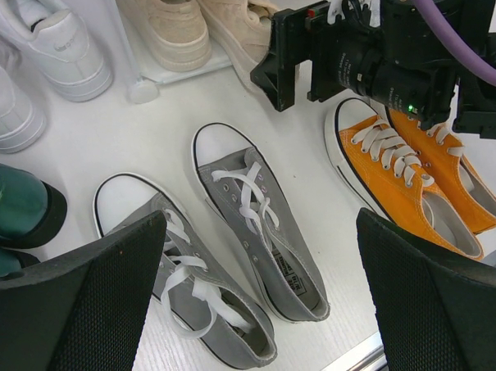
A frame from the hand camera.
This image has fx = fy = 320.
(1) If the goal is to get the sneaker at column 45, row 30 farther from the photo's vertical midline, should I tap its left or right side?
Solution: right
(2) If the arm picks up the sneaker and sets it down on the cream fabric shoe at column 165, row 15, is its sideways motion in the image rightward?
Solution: yes
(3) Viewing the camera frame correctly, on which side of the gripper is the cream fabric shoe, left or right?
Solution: left
